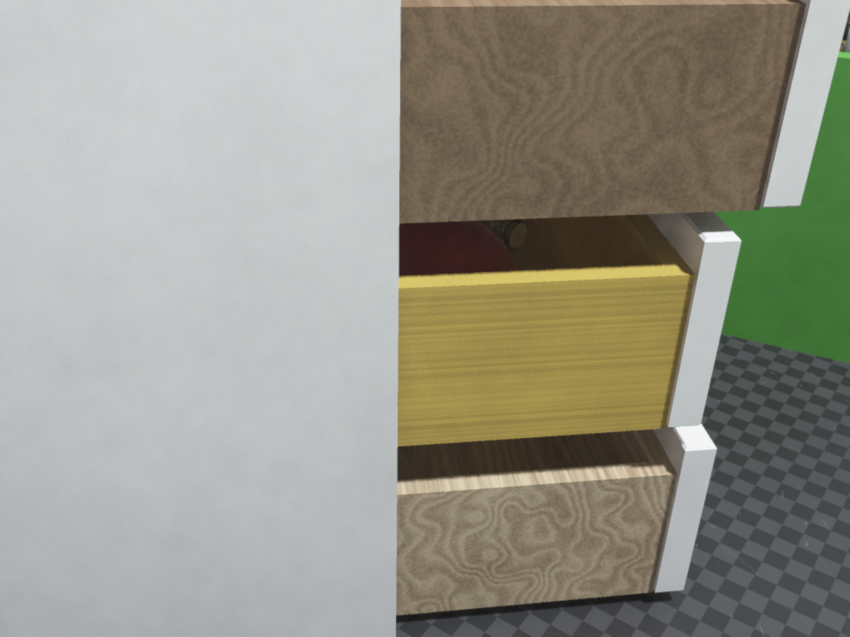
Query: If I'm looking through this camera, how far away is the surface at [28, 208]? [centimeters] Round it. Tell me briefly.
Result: Close to 24 centimeters.
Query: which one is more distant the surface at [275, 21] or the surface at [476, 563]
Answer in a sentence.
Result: The surface at [476, 563] is further away.
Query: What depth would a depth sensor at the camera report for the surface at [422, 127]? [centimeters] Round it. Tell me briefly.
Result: Maybe 26 centimeters.
